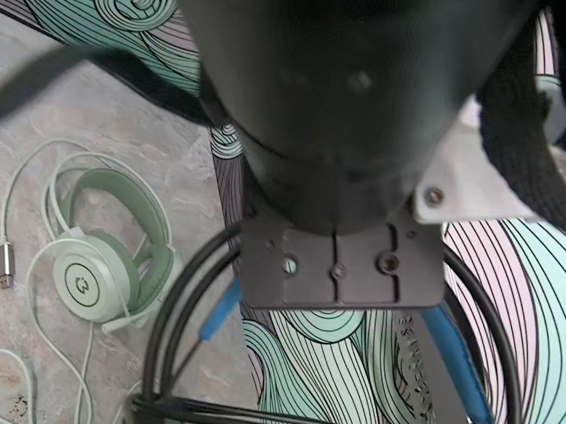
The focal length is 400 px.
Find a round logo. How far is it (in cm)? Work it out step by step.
Pixel: (81, 282)
Edge pixels: (75, 262), (88, 306)
Size in the image = sqrt((88 - 75)**2 + (306 - 262)**2) = 46 px
Actual size ~ 5.1 cm
Depth = focal length * actual size / size in the image = 400 * 5.1 / 46 = 44.3 cm
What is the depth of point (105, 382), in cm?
52.3
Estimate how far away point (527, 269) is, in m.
0.569
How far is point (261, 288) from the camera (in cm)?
13.5
